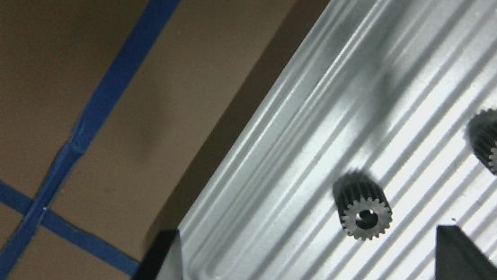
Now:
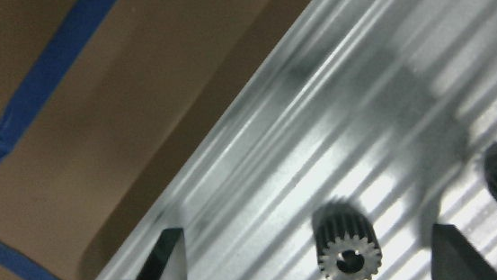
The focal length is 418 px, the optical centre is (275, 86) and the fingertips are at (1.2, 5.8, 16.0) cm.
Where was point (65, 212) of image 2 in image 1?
[131, 199]
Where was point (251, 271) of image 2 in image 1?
[286, 236]
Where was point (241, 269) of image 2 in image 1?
[278, 235]
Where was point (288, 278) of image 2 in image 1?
[317, 240]
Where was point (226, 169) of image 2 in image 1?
[260, 154]
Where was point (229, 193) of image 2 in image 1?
[264, 172]
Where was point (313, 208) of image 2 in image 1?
[333, 179]
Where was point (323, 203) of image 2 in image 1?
[341, 174]
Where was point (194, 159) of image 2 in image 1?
[234, 149]
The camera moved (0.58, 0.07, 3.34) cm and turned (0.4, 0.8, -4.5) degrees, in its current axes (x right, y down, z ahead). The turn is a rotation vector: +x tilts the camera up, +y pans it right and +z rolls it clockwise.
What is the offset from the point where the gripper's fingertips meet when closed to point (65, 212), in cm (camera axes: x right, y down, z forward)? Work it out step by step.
Match in image 1: (131, 199)
Lens distortion: small
Without the rotation = (131, 199) rotated by (-0.4, -0.8, 4.5) degrees = (116, 191)
Parallax in x = 116 - 65 = 51 px
Pixels from centre = 116 - 275 = -159 px
Depth = (focal length * move right - pixels from centre * move ahead) / parallax = (418 * 0.58 - (-159) * 3.34) / 51 = (242.44 - (-531.06)) / 51 = 773.5 / 51 = 15.2 cm
Right of the camera = (x - centre x) * depth / focal length = (65 - 275) * 15.2 / 418 = -7.6 cm
Down from the camera = (y - centre y) * depth / focal length = (212 - 86) * 15.2 / 418 = 4.6 cm
Offset = (right, down, depth) - fingertips = (-7.6, 4.6, 15.2) - (1.2, 5.8, 16.0) = (-8.8, -1.2, -0.8) cm
If I closed now, would that point be between the fingertips? no
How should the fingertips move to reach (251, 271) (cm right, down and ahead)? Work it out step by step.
Match in image 1: (286, 236)
Lens distortion: small
Without the rotation = (286, 236) rotated by (-0.4, -0.8, 4.5) degrees = (268, 239)
Parallax in y = 239 - 271 = -32 px
Pixels from centre = 239 - 86 = 153 px
Depth = (focal length * move down - pixels from centre * move ahead) / parallax = (418 * 0.07 - 153 * 3.34) / (-32) = (29.26 - 511.02) / (-32) = -481.76 / (-32) = 15.1 cm
Right of the camera = (x - centre x) * depth / focal length = (251 - 275) * 15.1 / 418 = -0.9 cm
Down from the camera = (y - centre y) * depth / focal length = (271 - 86) * 15.1 / 418 = 6.7 cm
Offset = (right, down, depth) - fingertips = (-0.9, 6.7, 15.1) - (1.2, 5.8, 16.0) = (-2.1, 0.9, -0.9) cm
If I closed now, would that point be between the fingertips? maybe
